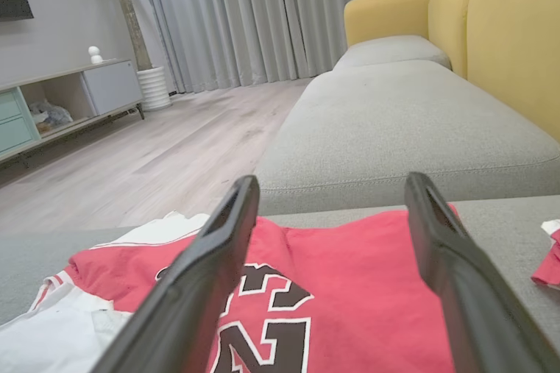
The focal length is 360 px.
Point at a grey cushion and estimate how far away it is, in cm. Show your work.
Pixel: (387, 121)
Edges: (271, 142), (532, 124)
Size in the image = √((532 - 271)² + (142 - 124)²) = 262 px
Real size ≈ 50.3 cm
Distance from the camera = focal length · real size / size in the image = 360 · 50.3 / 262 = 69.1 cm
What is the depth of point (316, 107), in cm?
93.5
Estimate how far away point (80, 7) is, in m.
2.736
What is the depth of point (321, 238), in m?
0.337
